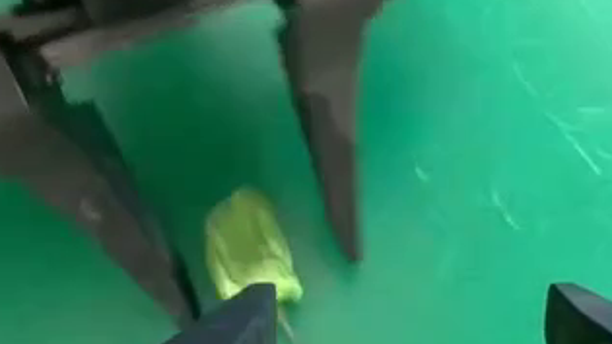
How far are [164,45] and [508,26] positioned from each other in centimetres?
12.8

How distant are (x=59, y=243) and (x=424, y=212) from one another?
115 millimetres

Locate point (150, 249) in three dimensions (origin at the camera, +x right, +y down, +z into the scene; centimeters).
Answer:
(-4.1, 2.1, 17.3)

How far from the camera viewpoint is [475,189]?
0.207 m

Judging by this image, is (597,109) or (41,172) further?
(597,109)

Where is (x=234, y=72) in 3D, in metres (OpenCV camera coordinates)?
(-0.025, -0.035, 0.228)

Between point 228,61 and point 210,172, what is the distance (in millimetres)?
44

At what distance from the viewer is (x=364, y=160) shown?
21.2 centimetres

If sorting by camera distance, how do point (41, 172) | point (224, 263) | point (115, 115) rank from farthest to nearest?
point (115, 115), point (224, 263), point (41, 172)

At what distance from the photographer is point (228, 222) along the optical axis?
19.6 centimetres

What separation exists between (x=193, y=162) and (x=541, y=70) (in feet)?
0.425

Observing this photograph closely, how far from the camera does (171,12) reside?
16.0 cm

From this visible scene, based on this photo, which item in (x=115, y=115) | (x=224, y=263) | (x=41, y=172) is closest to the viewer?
(x=41, y=172)

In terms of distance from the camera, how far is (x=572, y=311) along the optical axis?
0.311 ft

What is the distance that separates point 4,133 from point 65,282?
0.060 metres

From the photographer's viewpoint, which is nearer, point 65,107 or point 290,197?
point 65,107

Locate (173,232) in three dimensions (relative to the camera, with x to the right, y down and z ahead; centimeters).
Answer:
(-4.1, 1.9, 20.1)

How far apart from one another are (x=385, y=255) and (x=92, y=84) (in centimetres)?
11.7

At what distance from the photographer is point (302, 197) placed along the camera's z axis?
20.7 centimetres

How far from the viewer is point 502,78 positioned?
227mm

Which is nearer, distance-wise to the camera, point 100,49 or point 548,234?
point 100,49

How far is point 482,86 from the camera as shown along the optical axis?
0.739 feet

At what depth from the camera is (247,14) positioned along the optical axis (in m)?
0.240
